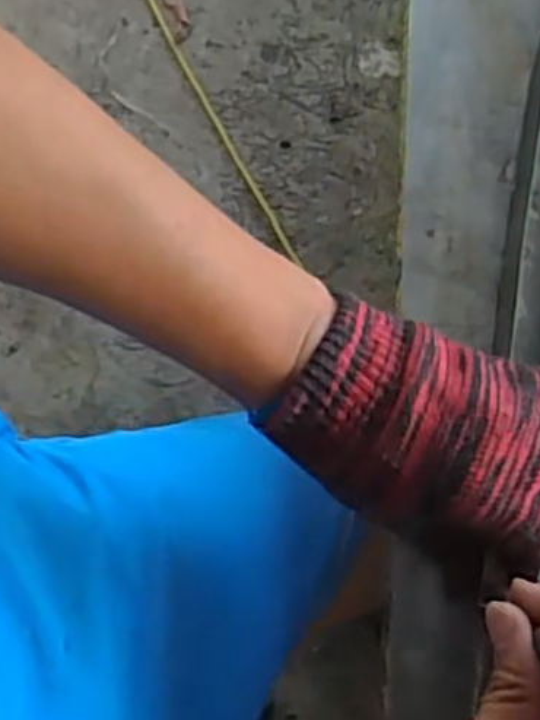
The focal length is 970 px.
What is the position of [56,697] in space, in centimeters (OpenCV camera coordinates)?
(-8.7, 13.8, 42.5)

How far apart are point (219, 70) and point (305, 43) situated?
5.09 inches

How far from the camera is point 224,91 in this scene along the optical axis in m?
1.35

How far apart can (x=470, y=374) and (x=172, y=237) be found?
0.442 feet

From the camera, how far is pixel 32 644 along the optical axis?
424 millimetres

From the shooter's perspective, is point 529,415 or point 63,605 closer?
point 529,415

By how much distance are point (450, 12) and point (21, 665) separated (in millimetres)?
385

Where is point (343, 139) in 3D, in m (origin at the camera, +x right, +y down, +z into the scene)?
(0.102, -0.306, 1.312)

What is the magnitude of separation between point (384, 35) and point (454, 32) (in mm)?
888

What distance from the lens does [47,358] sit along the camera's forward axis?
4.291 feet

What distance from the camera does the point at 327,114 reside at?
4.327ft

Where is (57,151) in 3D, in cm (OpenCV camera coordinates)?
(-7.1, -7.1, 32.6)

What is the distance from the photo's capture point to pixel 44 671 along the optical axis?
1.385 feet

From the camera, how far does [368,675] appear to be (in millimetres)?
1148

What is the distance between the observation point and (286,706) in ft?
3.82

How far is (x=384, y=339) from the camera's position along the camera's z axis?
39.8 cm

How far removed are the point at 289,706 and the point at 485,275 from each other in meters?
0.82

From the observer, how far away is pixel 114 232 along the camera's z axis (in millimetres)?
340

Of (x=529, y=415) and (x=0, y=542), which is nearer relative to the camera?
(x=529, y=415)

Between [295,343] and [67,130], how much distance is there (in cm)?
11.9

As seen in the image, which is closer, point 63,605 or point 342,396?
point 342,396
